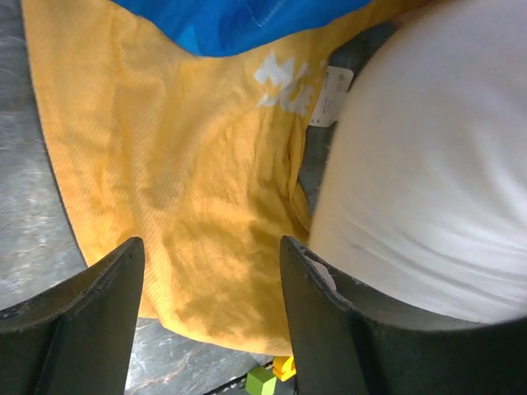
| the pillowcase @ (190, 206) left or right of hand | left |
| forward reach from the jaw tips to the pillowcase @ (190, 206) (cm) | 7 |
